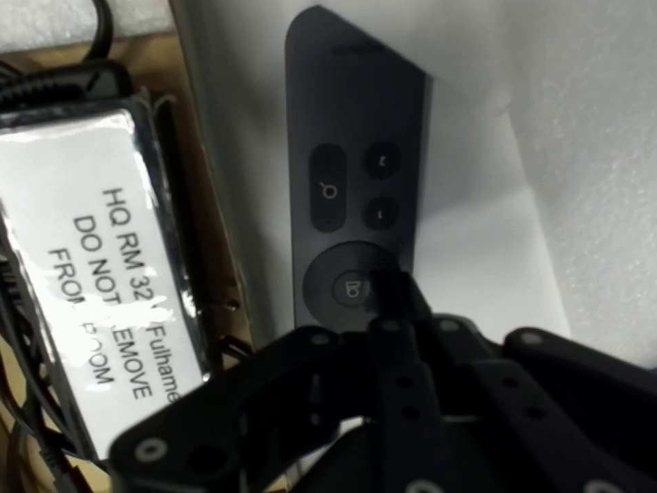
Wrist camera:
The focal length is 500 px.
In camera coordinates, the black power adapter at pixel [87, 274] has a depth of 133 mm.
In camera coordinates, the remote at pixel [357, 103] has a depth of 168 mm.
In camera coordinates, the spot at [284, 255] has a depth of 191 mm.
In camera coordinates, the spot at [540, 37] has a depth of 166 mm.
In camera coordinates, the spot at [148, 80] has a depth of 156 mm.
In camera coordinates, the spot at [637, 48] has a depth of 170 mm.
